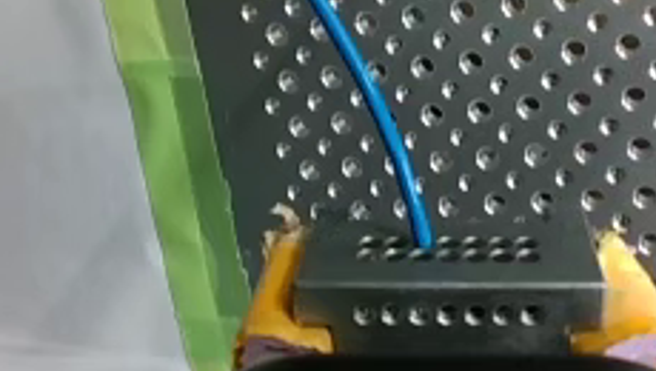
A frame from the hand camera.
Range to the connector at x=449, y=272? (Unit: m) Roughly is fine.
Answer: 0.11
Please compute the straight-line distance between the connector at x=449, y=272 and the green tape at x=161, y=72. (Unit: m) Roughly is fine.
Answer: 0.29
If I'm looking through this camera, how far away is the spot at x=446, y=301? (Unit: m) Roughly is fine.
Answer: 0.11
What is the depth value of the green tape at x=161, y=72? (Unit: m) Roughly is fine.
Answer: 0.39
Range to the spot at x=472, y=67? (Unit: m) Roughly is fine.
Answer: 0.33
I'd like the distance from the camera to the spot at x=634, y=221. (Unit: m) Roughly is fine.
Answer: 0.33
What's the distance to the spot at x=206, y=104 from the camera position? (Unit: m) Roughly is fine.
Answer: 0.38
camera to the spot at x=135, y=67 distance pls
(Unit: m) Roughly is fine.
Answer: 0.39
